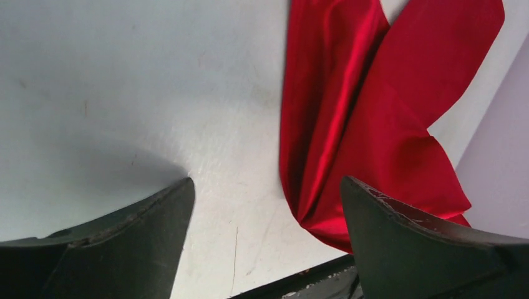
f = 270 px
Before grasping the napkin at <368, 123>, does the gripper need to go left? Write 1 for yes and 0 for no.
0
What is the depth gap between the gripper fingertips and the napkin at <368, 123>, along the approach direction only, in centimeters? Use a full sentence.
For the fingertips to be even with the napkin at <368, 123>, the arm must advance 6.5 cm.
